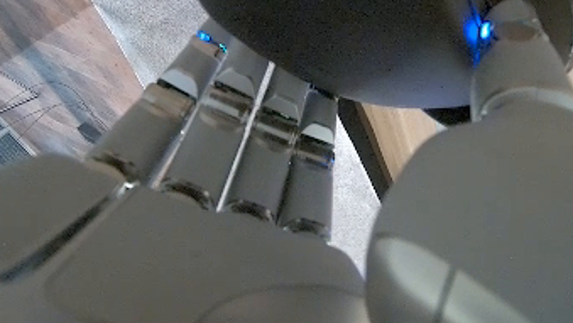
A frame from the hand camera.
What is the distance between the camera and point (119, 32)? 45.7 cm.
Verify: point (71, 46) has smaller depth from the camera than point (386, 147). Yes.
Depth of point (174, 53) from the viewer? 49.3 cm.
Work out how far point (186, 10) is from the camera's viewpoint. 47.3 cm.
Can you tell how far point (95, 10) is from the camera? 43.7 cm.
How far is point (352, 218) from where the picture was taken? 77.6 cm.
